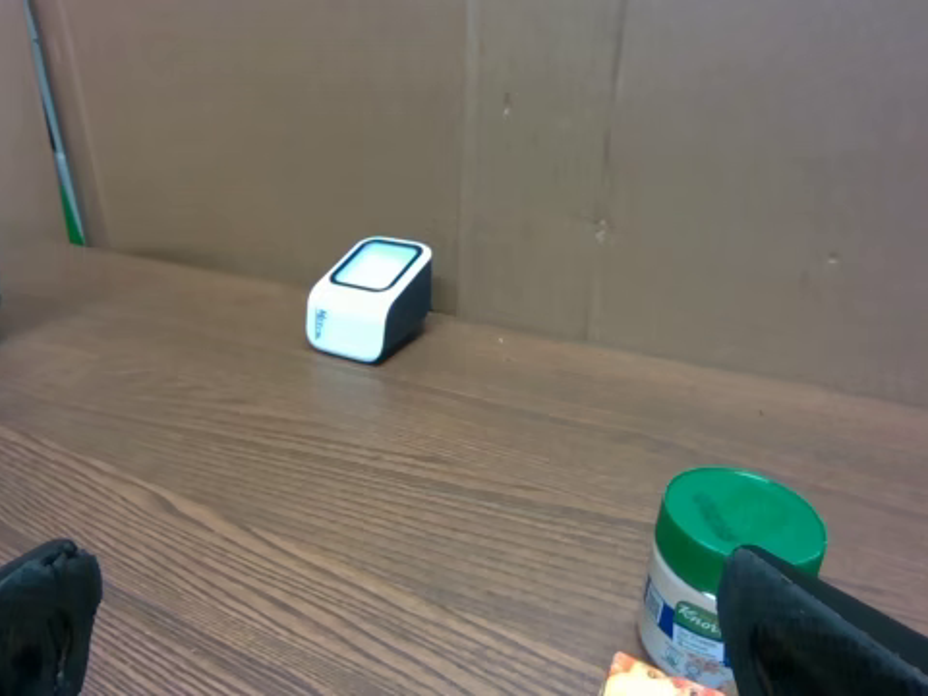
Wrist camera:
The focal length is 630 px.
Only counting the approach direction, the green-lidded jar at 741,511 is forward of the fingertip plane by 15 cm.
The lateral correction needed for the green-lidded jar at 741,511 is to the right.
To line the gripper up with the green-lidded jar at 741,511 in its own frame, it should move 14 cm to the right and 11 cm down.
